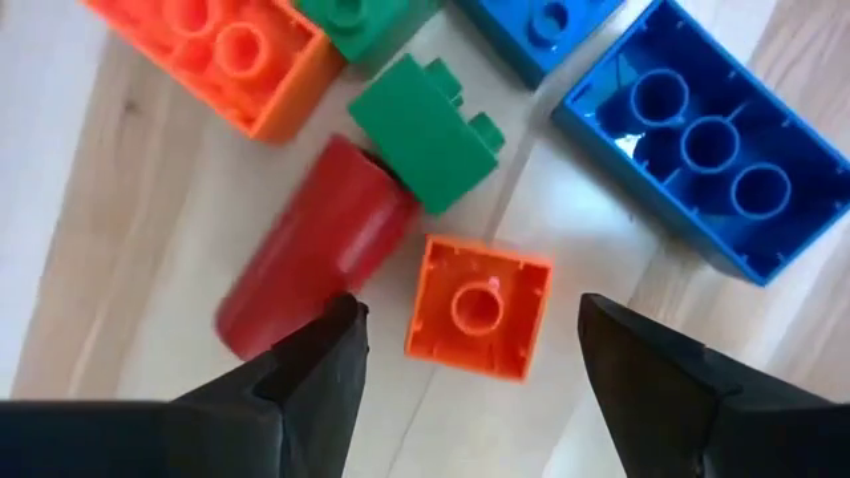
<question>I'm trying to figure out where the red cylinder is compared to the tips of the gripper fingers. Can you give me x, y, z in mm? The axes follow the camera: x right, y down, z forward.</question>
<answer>[-30, -25, -8]</answer>
